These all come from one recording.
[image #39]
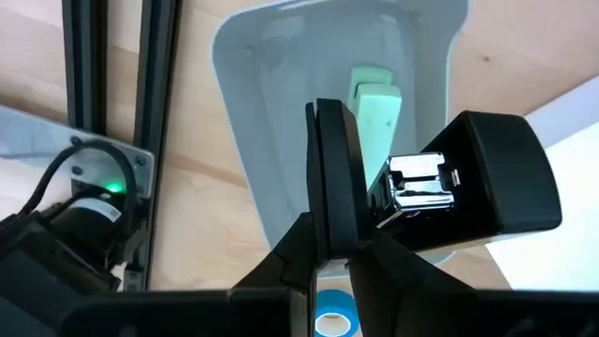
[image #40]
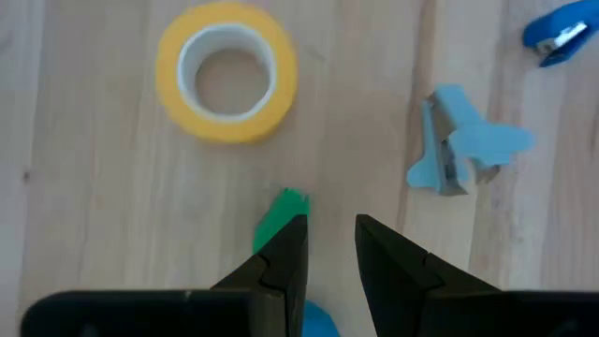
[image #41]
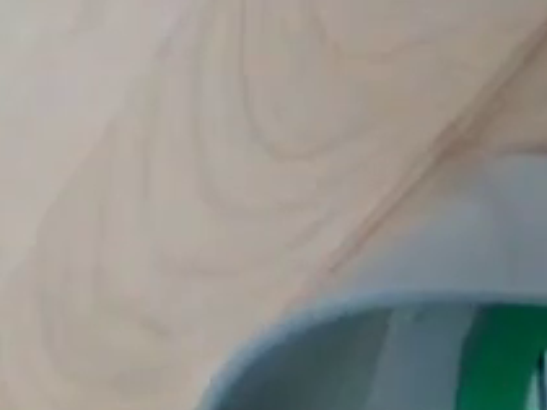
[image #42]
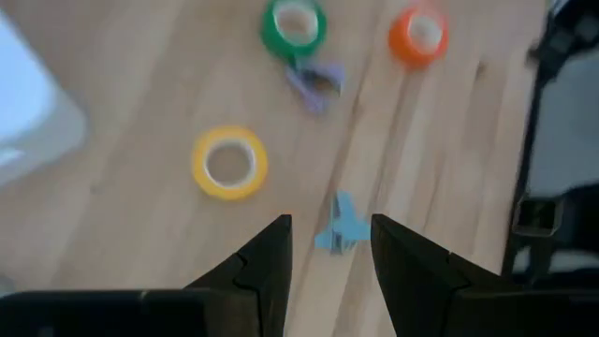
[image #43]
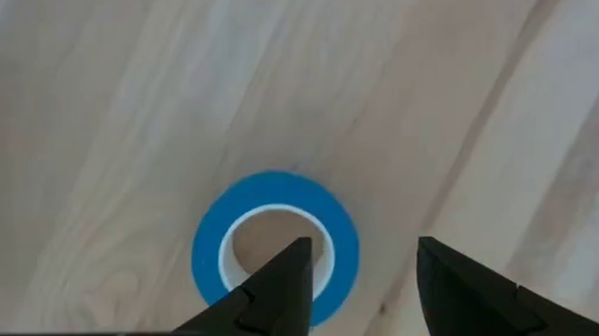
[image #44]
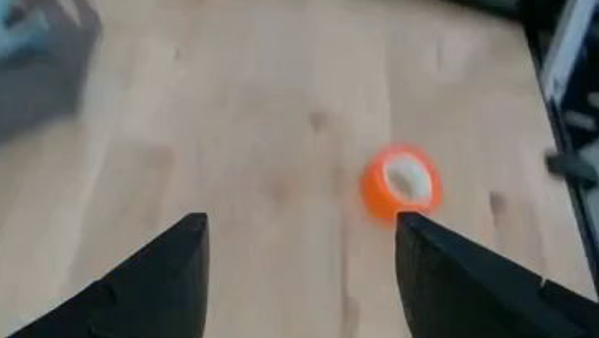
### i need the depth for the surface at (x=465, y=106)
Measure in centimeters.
Approx. 54.3 centimetres.

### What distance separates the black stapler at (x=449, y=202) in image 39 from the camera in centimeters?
Approx. 8.4 centimetres.

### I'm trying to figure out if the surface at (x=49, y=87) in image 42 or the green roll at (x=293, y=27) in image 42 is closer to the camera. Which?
The surface at (x=49, y=87) in image 42.

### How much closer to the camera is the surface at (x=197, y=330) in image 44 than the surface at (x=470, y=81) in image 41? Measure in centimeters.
4.5 centimetres.

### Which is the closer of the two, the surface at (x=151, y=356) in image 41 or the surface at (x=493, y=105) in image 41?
The surface at (x=493, y=105) in image 41.

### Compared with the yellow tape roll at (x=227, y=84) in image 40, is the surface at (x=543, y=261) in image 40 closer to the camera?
No.

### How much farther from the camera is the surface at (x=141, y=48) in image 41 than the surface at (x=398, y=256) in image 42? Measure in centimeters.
7.4 centimetres.

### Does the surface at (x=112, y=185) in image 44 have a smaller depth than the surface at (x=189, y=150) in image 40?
No.

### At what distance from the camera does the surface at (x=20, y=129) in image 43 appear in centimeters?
Approx. 15.9 centimetres.

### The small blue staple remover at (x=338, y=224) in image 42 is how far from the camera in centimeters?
Approx. 25.4 centimetres.

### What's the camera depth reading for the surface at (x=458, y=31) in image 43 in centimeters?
Approx. 16.1 centimetres.

